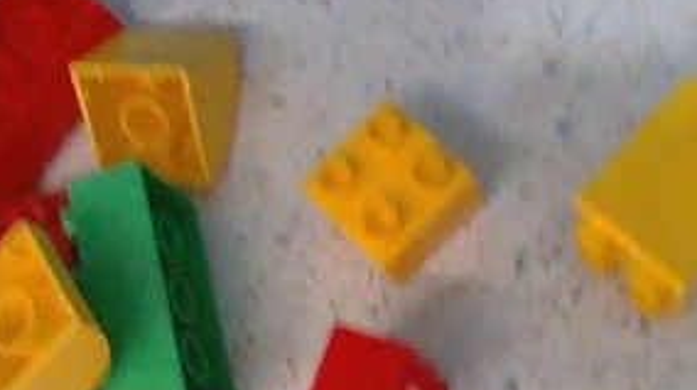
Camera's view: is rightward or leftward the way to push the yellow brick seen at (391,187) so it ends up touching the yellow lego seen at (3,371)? leftward
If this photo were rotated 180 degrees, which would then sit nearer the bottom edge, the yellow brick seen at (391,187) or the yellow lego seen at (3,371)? the yellow brick
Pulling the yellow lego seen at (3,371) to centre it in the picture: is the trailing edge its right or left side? left
